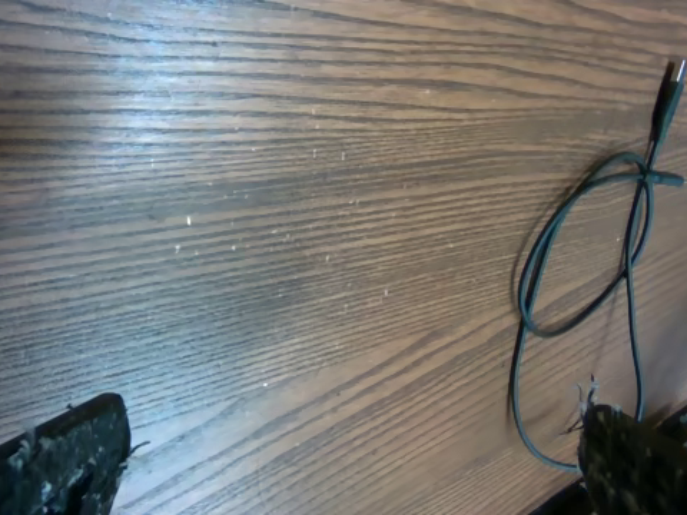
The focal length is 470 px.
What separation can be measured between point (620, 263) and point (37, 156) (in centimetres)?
34.4

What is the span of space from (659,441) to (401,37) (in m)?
0.17

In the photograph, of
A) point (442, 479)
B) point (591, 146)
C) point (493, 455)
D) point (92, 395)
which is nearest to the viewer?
point (92, 395)

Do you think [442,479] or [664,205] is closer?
[442,479]

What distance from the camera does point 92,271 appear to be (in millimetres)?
155

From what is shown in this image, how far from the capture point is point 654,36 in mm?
266

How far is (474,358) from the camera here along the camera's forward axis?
27.1 cm

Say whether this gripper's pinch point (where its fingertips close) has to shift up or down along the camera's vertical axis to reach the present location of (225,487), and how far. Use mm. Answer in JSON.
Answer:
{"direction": "down", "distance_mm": 69}

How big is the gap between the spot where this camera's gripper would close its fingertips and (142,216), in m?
0.10

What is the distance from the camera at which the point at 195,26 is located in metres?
0.15

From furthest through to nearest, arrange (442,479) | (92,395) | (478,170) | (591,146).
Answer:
(442,479) > (591,146) > (478,170) > (92,395)

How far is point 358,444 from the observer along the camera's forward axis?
244mm

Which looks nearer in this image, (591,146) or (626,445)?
(626,445)

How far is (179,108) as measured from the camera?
0.15 metres

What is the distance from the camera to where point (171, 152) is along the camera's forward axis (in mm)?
156

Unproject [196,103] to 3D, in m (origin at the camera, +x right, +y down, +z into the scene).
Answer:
(-0.048, -0.051, 0.155)

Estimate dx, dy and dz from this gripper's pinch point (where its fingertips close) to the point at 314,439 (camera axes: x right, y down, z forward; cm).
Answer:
(-1.7, 5.5, 13.1)

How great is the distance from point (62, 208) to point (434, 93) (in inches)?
5.85

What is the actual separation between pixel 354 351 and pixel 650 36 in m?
0.25

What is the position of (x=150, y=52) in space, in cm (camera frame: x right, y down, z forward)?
(-5.9, -6.3, 14.4)

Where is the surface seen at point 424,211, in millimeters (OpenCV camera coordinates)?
(38, -22, 218)

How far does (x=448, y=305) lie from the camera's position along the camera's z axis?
0.25m

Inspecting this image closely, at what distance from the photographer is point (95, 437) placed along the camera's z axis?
0.278 ft

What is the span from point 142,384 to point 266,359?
0.05 meters

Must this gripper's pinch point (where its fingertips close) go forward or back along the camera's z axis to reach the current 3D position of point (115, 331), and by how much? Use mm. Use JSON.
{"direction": "forward", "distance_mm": 69}

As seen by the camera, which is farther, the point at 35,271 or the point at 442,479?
the point at 442,479

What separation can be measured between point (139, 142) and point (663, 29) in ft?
0.98
